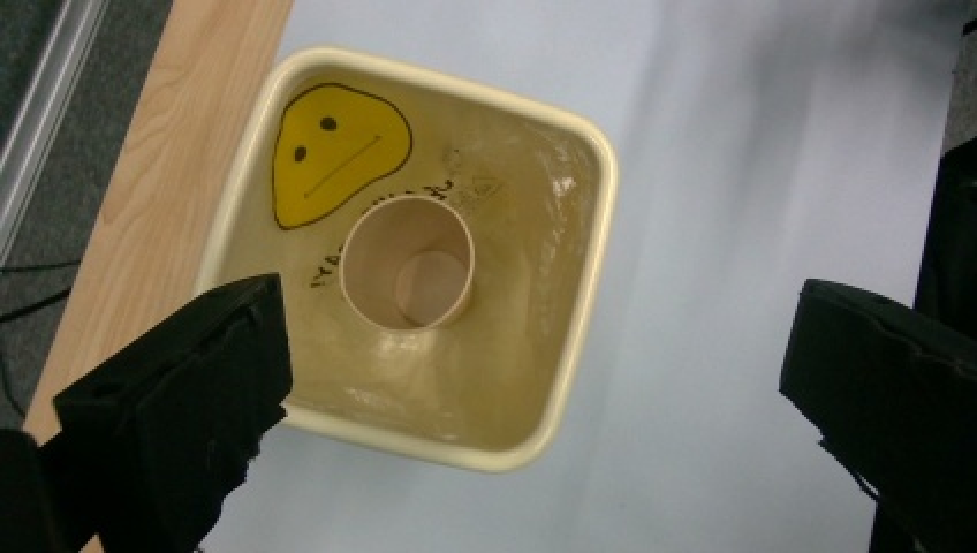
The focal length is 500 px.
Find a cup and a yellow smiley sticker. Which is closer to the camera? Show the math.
Cup: at (409, 250), depth ~ 33.0 cm
Yellow smiley sticker: at (344, 134), depth ~ 24.6 cm
Depths: 24.6 < 33.0
Answer: yellow smiley sticker
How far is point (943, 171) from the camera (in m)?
0.391
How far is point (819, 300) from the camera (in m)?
0.081
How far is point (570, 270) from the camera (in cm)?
22.4
